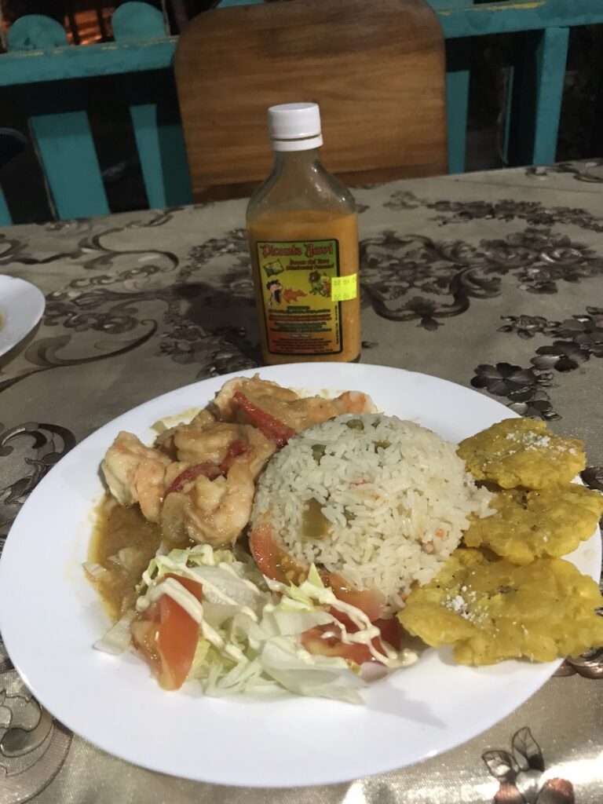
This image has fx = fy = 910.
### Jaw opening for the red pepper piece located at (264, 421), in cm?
1.0 cm

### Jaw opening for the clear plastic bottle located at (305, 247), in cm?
5.9 cm

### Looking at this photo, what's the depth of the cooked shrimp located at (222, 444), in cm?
47.2 cm

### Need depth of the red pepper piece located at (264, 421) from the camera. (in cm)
47.9 cm

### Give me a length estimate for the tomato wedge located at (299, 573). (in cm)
6.9 cm

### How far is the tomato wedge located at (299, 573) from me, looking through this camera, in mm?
421 mm

